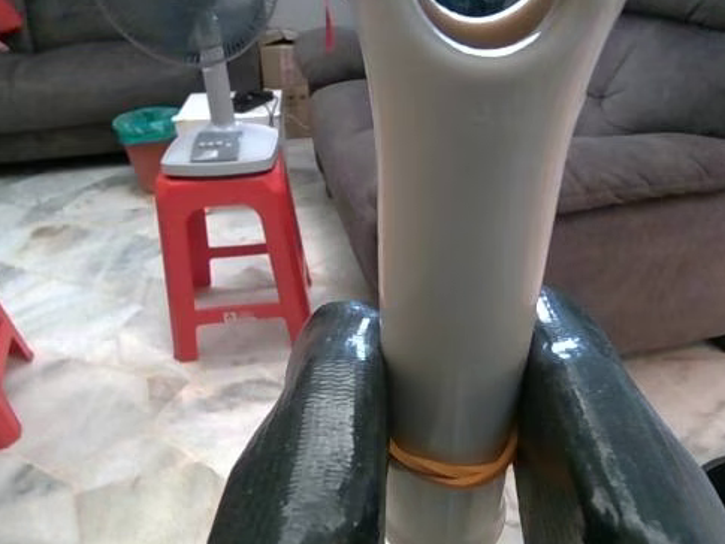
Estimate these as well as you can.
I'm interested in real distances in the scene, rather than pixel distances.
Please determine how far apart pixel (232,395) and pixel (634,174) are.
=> About 34.6 in, straight-line.
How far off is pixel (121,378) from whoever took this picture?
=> Around 53.1 in.
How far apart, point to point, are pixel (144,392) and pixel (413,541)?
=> Looks like 51.7 in.
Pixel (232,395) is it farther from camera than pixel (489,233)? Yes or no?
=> Yes
